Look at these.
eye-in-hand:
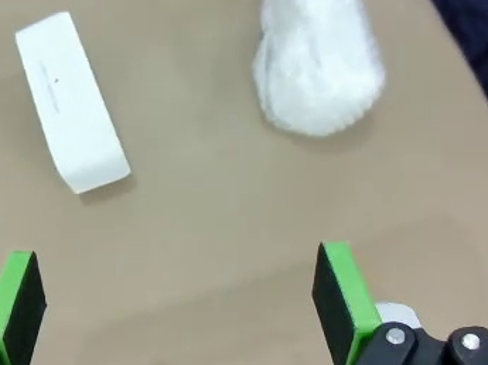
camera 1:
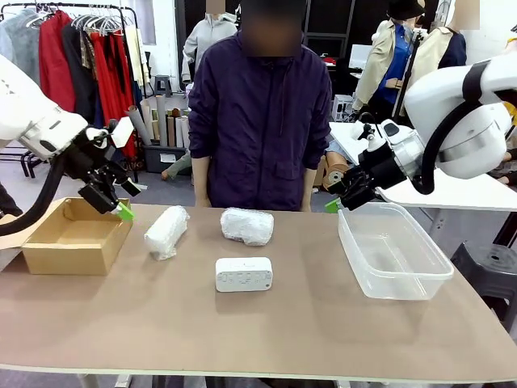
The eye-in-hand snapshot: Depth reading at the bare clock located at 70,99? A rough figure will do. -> 0.37 metres
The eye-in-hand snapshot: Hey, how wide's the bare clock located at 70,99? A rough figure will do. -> 0.05 metres
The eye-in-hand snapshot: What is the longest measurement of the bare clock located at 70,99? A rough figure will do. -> 0.14 metres
